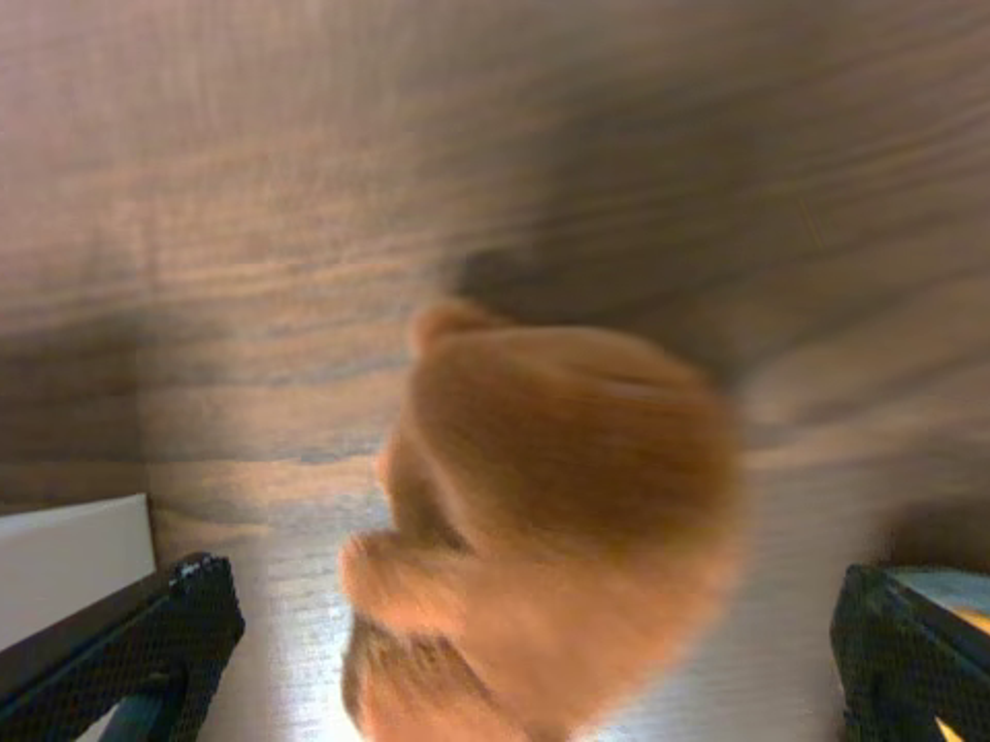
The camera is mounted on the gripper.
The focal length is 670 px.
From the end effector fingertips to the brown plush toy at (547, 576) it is 3.4 centimetres.
